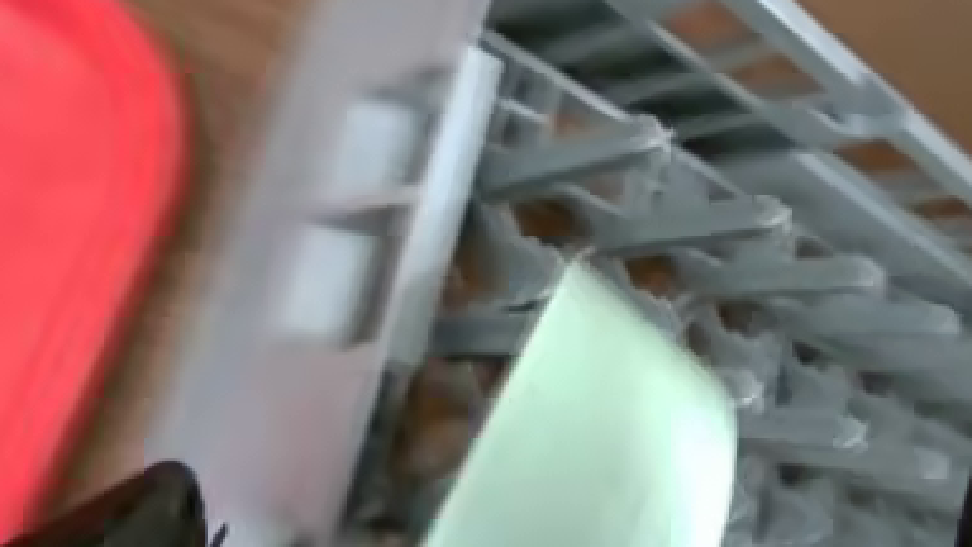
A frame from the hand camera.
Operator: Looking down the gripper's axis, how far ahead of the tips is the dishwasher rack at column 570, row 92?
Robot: 219 millimetres
